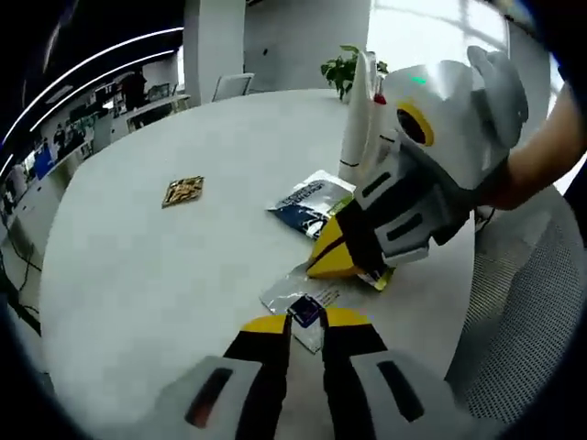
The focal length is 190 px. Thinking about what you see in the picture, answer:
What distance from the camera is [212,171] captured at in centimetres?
29.0

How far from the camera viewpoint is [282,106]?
665mm

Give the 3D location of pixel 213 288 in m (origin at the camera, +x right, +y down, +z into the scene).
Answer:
(-0.075, 0.061, 0.152)

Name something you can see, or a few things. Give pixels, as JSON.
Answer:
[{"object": "clear sachet", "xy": [303, 295]}]

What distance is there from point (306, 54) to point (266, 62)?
0.802 m

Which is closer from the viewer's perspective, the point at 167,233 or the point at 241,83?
the point at 167,233

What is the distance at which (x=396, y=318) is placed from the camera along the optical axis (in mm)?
135

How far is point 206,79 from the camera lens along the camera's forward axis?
1904 millimetres

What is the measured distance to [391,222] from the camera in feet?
0.391

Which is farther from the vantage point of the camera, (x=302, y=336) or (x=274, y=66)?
(x=274, y=66)

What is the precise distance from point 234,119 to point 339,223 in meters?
0.543

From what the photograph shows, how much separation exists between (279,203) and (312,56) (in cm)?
289.1

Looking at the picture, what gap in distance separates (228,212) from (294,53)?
3.092 m

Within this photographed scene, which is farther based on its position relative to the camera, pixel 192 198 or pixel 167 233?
pixel 192 198

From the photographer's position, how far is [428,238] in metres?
0.098

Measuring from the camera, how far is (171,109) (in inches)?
88.24

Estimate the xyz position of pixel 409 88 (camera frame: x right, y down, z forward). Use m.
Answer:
(0.051, -0.060, 0.063)

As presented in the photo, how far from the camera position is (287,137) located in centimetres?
40.7
